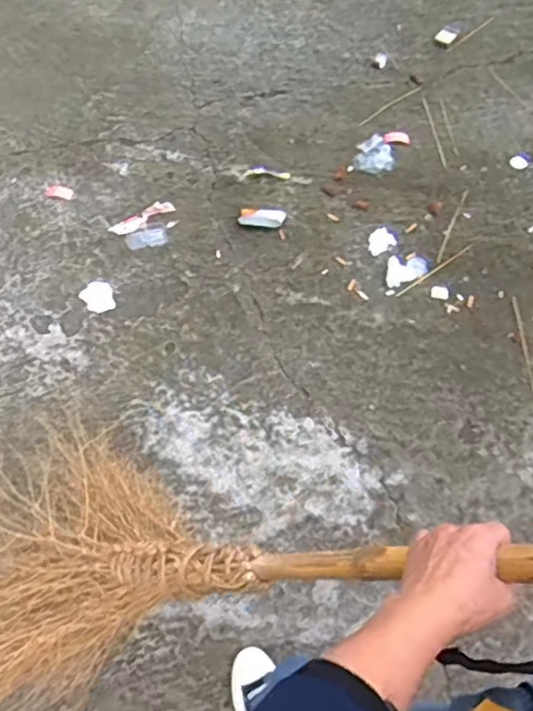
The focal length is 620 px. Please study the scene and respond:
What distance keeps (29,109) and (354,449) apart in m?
1.650

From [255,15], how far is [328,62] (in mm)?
391

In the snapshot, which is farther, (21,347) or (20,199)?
(20,199)

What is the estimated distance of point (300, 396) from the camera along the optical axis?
157.0cm

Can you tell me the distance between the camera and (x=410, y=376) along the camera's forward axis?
1612 mm

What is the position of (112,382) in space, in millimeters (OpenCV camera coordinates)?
(-392, 69, 1573)

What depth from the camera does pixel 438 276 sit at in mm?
1796

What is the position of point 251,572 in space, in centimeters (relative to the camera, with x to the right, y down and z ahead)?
(-1.8, 24.6, 71.8)

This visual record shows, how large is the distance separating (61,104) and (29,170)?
0.340 m

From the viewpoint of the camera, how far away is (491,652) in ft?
4.201

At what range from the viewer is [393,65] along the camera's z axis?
2.384m

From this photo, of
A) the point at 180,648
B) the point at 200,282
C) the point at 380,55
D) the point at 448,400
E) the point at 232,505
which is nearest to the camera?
the point at 180,648

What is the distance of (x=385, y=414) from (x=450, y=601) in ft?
3.669

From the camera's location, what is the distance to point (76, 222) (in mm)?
1865

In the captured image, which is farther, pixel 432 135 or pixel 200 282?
pixel 432 135

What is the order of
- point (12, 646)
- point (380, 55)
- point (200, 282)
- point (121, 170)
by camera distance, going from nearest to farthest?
1. point (12, 646)
2. point (200, 282)
3. point (121, 170)
4. point (380, 55)

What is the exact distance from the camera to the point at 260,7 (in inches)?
100.55

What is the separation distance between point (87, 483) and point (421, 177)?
1.441 m

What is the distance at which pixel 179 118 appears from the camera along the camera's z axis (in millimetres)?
2144

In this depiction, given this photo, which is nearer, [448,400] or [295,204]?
[448,400]

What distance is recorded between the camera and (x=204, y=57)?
2.334m

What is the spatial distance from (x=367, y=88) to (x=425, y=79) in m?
0.252

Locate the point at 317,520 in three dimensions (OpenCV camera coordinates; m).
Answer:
(0.112, 0.366, 1.414)
